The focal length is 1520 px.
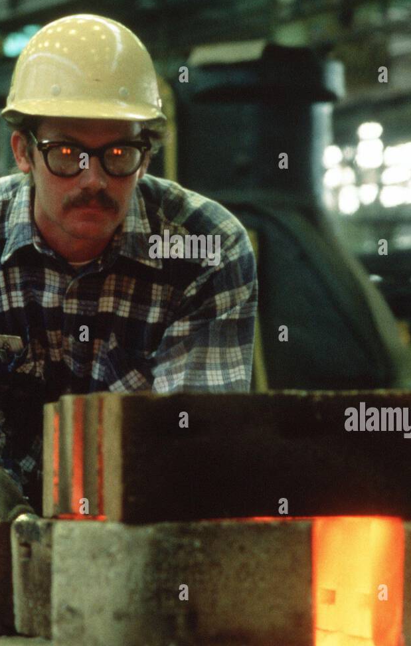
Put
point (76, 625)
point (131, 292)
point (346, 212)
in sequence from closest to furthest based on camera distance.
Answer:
point (76, 625)
point (131, 292)
point (346, 212)

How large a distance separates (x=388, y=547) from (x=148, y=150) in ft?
4.73

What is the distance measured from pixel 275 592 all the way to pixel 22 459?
1567 mm

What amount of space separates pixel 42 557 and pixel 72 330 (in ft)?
3.67

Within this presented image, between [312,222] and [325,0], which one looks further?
[325,0]

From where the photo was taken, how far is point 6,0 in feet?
47.7

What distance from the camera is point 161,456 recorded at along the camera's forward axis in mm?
3533

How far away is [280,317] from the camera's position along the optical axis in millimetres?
10050

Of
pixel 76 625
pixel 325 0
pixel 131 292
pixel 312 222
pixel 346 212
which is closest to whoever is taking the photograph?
pixel 76 625

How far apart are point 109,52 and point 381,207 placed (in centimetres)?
1812

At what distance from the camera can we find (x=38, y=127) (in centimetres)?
448

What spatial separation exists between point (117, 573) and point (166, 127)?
1869mm

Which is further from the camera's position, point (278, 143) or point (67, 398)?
point (278, 143)

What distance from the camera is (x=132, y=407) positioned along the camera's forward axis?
3507 mm

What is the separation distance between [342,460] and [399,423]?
17 centimetres

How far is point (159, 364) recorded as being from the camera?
4692 mm

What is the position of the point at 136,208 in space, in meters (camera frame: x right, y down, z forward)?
(-0.22, -0.36, 4.72)

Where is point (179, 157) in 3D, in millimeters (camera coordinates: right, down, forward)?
(-181, -1162, 10610)

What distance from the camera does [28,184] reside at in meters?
4.72

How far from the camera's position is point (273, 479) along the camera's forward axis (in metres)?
3.65

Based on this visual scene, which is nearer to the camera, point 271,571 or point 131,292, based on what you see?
point 271,571

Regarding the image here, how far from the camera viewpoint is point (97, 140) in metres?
4.37

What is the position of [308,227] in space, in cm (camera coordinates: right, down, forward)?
(69, -64, 1014)
